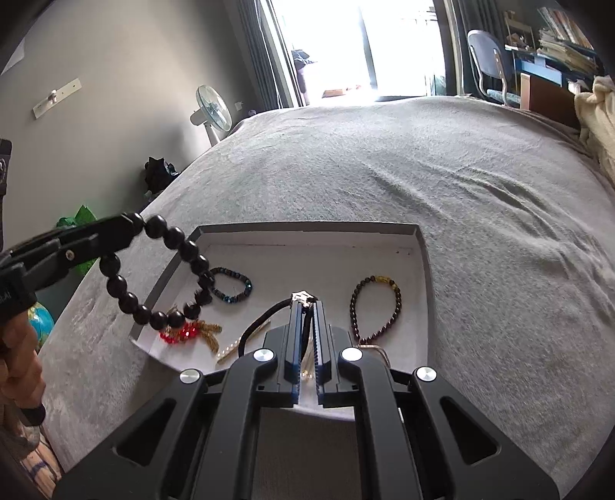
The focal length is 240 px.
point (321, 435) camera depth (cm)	14.5
